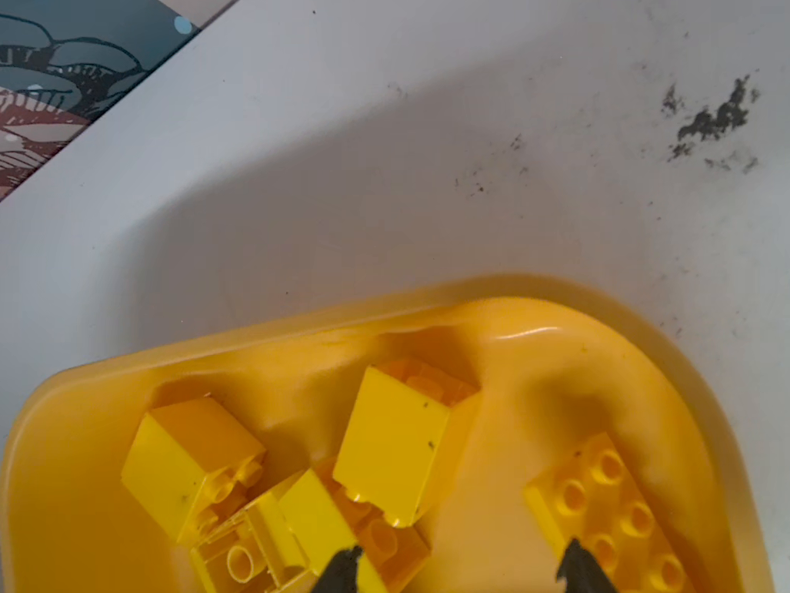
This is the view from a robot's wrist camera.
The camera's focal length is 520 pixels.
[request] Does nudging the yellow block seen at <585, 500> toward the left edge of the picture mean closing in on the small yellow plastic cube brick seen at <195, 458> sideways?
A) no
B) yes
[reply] B
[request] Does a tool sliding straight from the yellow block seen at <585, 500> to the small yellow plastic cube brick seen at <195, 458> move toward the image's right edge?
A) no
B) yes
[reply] A
